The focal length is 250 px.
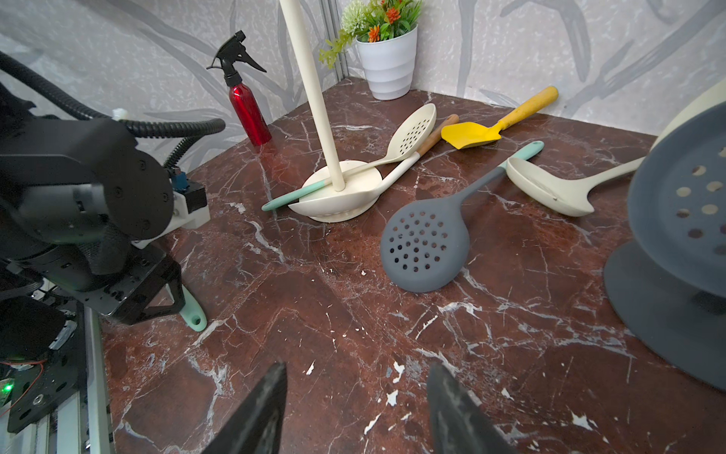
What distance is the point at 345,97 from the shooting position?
65.3cm

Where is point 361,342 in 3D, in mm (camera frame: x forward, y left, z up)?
(262, -7, -109)

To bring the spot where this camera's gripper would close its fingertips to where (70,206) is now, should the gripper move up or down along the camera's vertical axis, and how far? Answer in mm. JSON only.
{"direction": "up", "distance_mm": 63}

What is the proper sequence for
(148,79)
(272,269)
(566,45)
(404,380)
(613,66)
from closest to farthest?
(404,380) → (272,269) → (613,66) → (566,45) → (148,79)

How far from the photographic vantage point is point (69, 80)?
1.503 ft

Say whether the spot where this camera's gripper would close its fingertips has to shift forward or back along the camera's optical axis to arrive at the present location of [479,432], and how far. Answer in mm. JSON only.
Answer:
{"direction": "back", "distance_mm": 33}

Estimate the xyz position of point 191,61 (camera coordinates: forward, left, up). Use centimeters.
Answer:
(55.9, 35.8, 34.2)

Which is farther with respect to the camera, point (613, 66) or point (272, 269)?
point (613, 66)

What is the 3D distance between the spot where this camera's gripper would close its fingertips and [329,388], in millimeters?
174

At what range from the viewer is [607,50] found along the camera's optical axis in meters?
0.372

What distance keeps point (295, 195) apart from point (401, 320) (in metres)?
0.250

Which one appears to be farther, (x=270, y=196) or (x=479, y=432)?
(x=270, y=196)

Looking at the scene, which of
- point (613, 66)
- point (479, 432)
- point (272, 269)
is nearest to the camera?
point (479, 432)

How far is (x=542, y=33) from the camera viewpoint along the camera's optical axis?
41.2cm

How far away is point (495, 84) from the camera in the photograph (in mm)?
503

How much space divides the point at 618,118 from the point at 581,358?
1.283 ft

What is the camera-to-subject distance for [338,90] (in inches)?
27.23

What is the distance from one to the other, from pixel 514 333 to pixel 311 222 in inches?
11.10

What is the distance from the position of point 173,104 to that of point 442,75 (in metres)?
0.605

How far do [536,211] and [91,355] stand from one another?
0.581 metres

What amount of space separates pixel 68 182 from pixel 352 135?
0.444 meters

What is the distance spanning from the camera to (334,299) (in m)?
0.300

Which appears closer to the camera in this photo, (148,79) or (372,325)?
(372,325)

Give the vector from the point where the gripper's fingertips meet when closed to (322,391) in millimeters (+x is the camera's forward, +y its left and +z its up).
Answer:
(146, 31, -93)

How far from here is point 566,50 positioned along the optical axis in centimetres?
40.4

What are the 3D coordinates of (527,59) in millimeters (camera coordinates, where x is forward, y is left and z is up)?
(446, -302, 275)

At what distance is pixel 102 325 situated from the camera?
344 mm
